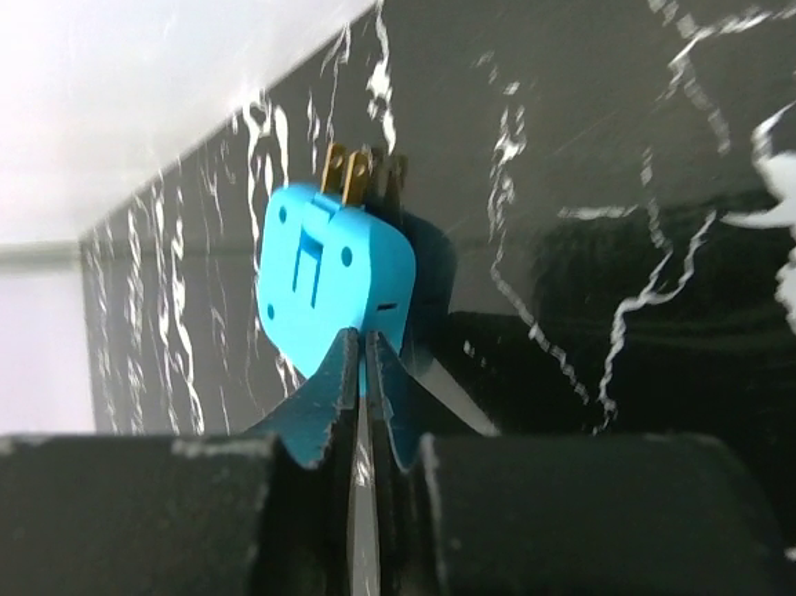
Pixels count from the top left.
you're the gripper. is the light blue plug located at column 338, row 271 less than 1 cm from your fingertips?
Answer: no
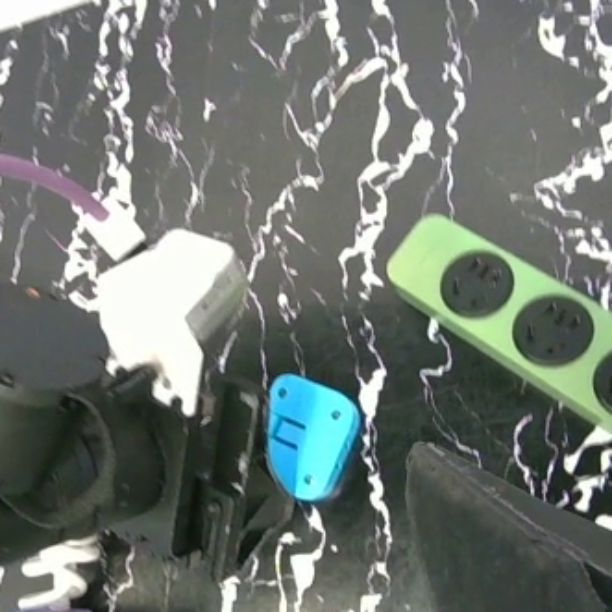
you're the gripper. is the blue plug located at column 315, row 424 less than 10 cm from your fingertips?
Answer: no
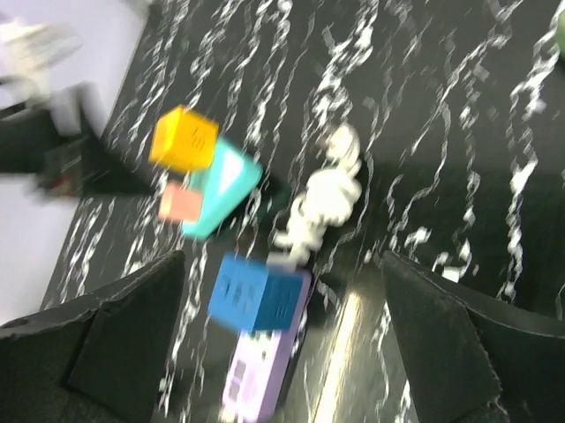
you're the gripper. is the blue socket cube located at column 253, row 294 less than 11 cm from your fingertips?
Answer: no
